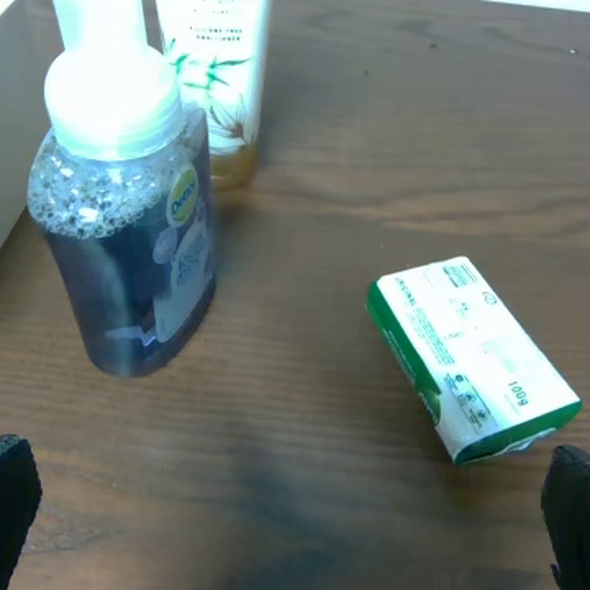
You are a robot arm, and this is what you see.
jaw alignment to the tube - 3.3 centimeters to the left, then 8.0 centimeters up
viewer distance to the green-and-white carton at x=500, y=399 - 21.4 centimeters
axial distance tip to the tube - 20.8 centimeters
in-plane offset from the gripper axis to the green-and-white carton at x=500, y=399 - 8.8 centimeters to the right, then 5.7 centimeters down
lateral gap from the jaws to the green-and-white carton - 8.8 centimeters to the right
